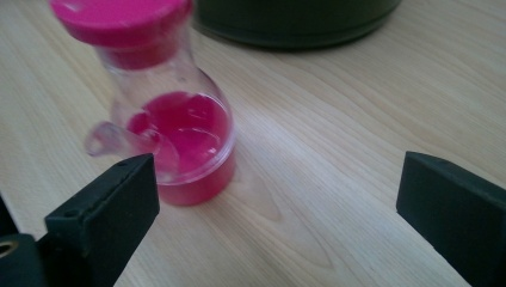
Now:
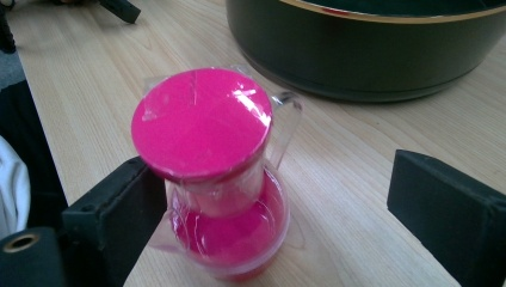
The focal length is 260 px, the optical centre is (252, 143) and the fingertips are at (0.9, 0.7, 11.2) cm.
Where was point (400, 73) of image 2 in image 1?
[321, 12]
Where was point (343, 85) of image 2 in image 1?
[271, 30]
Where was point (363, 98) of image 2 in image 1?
[293, 43]
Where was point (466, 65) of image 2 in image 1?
[380, 5]
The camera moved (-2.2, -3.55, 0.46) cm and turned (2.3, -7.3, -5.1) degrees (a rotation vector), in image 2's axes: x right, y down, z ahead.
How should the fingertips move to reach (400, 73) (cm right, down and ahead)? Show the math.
In image 1: (321, 12)
Lens distortion: small
Corrected for the turn = (321, 12) rotated by (-2.3, 7.3, 5.1) degrees = (368, 27)
Disparity in y = 27 - 73 = -46 px
Pixels from centre = 27 - 143 = -116 px
Depth = (focal length * move down - pixels from centre * move ahead) / disparity = (260 * (-3.55) - (-116) * 0.46) / (-46) = (-923 - (-53.36)) / (-46) = -869.64 / (-46) = 18.9 cm
Right of the camera = (x - centre x) * depth / focal length = (400 - 252) * 18.9 / 260 = 10.8 cm
Down from the camera = (y - centre y) * depth / focal length = (73 - 143) * 18.9 / 260 = -5.1 cm
From the fingertips = (right, down, depth) - fingertips = (10.8, -5.1, 18.9) - (0.9, 0.7, 11.2) = (9.9, -5.8, 7.7) cm
Is that point where the fingertips would close? no
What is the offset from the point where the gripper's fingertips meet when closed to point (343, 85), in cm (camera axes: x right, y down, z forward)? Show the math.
In image 1: (271, 30)
Lens distortion: small
Corrected for the turn = (271, 30) rotated by (-2.3, 7.3, 5.1) degrees = (314, 44)
Disparity in y = 44 - 85 = -41 px
Pixels from centre = 44 - 143 = -99 px
Depth = (focal length * move down - pixels from centre * move ahead) / disparity = (260 * (-3.55) - (-99) * 0.46) / (-41) = (-923 - (-45.54)) / (-41) = -877.46 / (-41) = 21.4 cm
Right of the camera = (x - centre x) * depth / focal length = (343 - 252) * 21.4 / 260 = 7.5 cm
Down from the camera = (y - centre y) * depth / focal length = (85 - 143) * 21.4 / 260 = -4.8 cm
From the fingertips = (right, down, depth) - fingertips = (7.5, -4.8, 21.4) - (0.9, 0.7, 11.2) = (6.6, -5.5, 10.2) cm
Is that point where the fingertips would close? no
